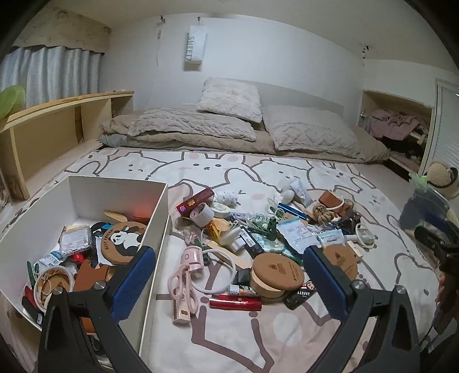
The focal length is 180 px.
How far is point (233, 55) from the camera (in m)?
0.95
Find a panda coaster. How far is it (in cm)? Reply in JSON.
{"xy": [122, 240], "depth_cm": 24.7}
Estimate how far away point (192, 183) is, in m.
0.56
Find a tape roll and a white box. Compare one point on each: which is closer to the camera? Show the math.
Tape roll: pixel (201, 214), depth ~ 34.5 cm
White box: pixel (79, 198), depth ~ 30.9 cm
Compare the depths: 30.9 < 34.5
Closer: white box
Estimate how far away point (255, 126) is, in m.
1.03
